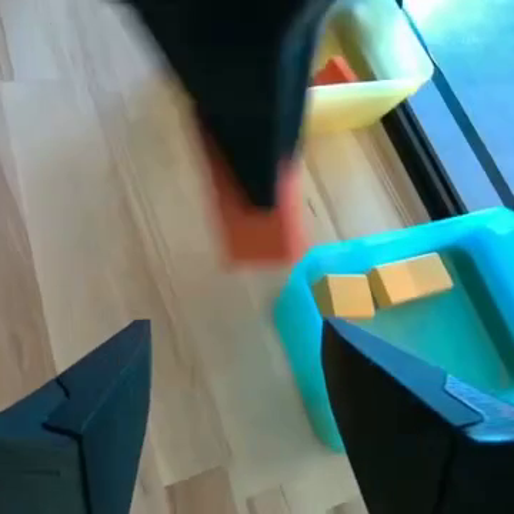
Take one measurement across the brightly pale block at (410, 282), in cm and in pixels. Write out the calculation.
Actual size ≈ 3.0 cm
Opposite edges: (404, 260), (415, 298)
Size in the image = √((415 - 404)² + (298 - 260)²) = 40 px
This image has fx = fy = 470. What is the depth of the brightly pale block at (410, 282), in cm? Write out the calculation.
Depth = focal length × actual size / size in the image = 470 × 3.0 / 40 = 35.2 cm
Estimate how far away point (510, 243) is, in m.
0.34
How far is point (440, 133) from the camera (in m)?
1.78
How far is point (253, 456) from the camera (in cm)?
28.4
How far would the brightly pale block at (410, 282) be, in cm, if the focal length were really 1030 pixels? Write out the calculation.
Depth = focal length × actual size / size in the image = 1030 × 3.0 / 40 = 77.2 cm
